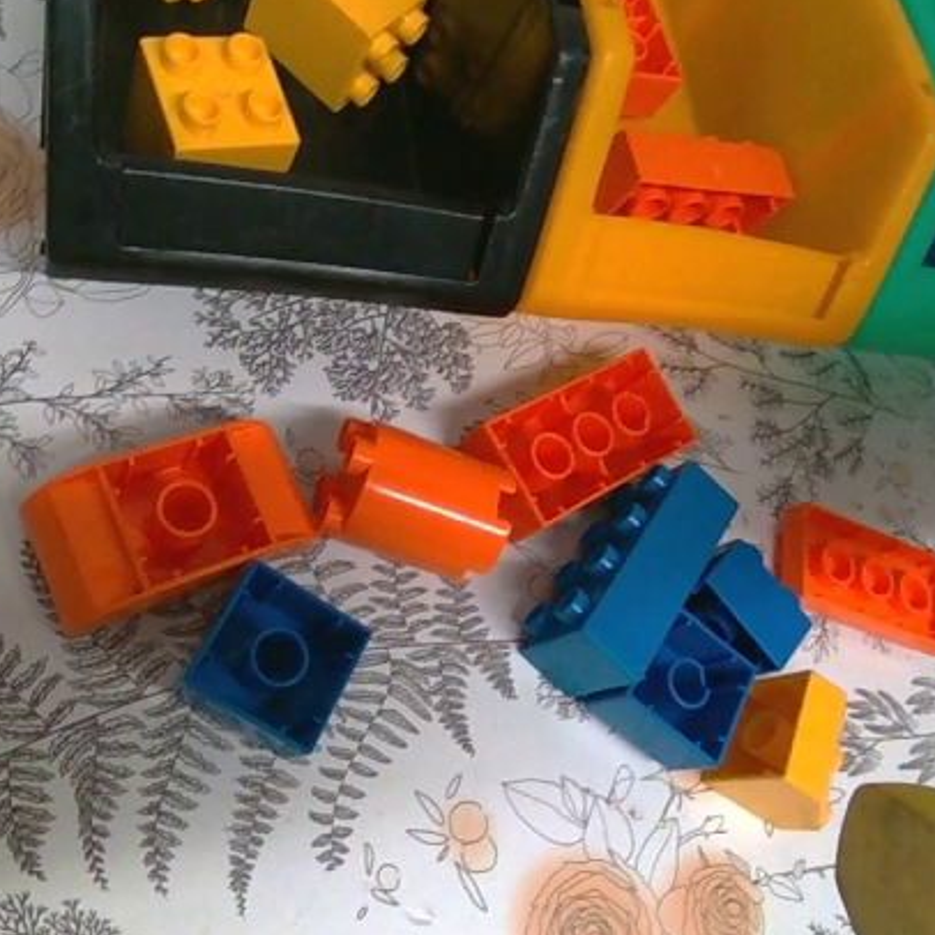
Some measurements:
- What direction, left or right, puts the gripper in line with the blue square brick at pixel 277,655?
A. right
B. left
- B
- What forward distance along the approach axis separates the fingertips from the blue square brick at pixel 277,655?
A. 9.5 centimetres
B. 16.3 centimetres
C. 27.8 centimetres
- A
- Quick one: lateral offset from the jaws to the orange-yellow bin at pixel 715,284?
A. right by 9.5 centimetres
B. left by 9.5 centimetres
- A
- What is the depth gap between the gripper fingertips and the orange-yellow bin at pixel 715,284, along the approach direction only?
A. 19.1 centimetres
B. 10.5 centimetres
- A
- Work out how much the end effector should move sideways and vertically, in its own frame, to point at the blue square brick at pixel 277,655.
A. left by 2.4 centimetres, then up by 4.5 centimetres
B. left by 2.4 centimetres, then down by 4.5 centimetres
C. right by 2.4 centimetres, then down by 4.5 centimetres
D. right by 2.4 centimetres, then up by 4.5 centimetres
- B
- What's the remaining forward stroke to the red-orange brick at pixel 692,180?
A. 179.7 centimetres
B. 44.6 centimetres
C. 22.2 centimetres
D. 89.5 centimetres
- C
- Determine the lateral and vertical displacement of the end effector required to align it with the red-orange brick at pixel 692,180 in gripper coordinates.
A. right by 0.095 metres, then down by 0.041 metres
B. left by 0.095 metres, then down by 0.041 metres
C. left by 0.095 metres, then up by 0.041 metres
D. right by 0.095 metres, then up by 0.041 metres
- D
